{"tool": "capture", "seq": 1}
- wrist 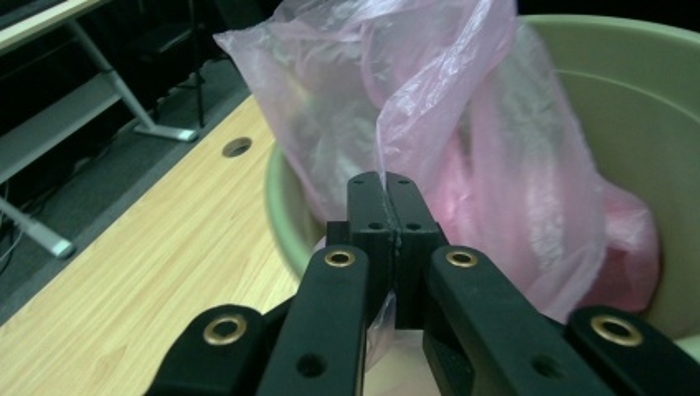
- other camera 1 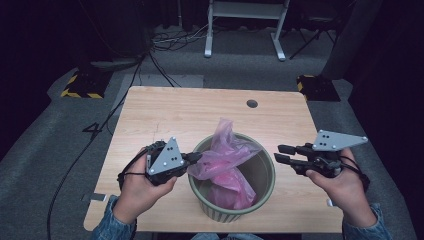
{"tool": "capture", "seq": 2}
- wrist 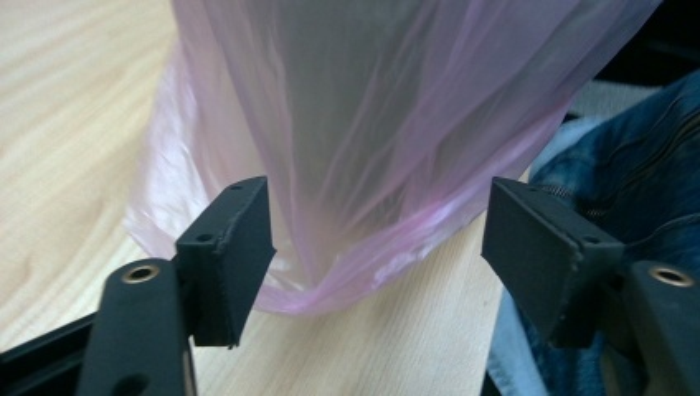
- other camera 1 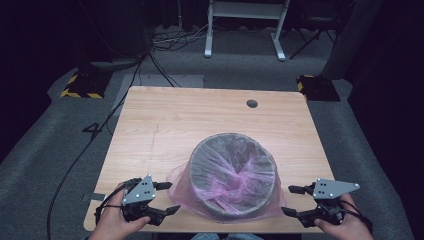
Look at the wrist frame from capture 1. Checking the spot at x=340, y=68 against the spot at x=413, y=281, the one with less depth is the spot at x=413, y=281.
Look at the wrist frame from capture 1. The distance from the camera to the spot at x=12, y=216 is 156.0 centimeters.
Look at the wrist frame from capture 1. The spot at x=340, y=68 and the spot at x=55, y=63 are 219.6 centimeters apart.
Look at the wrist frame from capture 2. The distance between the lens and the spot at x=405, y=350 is 18.5 centimeters.
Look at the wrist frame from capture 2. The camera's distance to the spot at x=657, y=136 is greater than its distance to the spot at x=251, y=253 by 13.8 centimeters.
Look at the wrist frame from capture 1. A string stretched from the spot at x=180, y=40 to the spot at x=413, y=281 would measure 202.1 centimeters.
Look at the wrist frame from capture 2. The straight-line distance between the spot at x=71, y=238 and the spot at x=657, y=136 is 37.5 centimeters.
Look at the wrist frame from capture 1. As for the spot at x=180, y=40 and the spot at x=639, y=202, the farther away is the spot at x=180, y=40.
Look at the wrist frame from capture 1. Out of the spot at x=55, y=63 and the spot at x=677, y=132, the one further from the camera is the spot at x=55, y=63.
